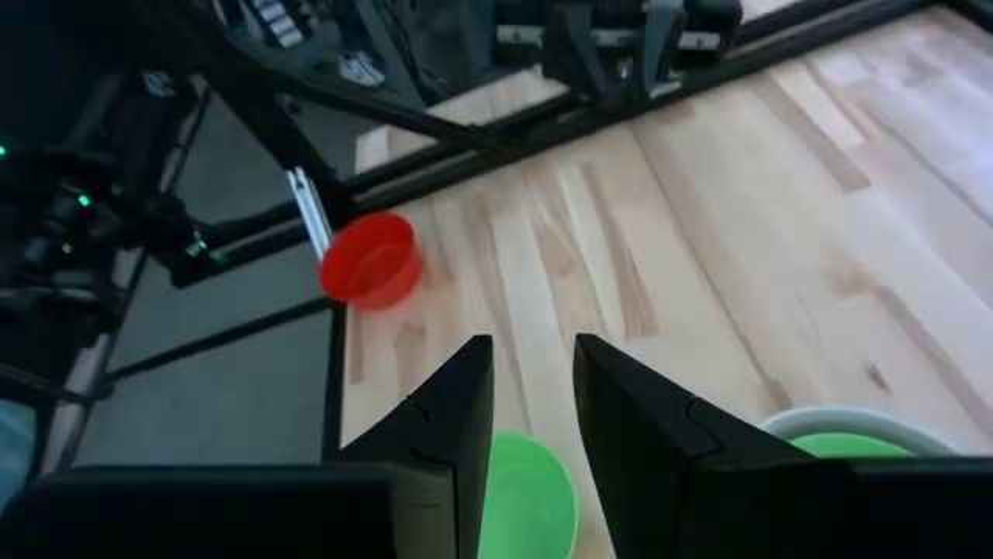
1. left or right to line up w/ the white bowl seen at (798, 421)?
right
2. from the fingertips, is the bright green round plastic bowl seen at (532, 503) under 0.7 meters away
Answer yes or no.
yes
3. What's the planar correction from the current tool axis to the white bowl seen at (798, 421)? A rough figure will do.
right by 17 centimeters; down by 13 centimeters
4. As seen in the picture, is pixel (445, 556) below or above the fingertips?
below
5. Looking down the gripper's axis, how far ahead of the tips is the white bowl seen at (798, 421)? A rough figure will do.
16 centimeters
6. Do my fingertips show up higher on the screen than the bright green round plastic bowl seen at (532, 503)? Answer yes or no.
yes
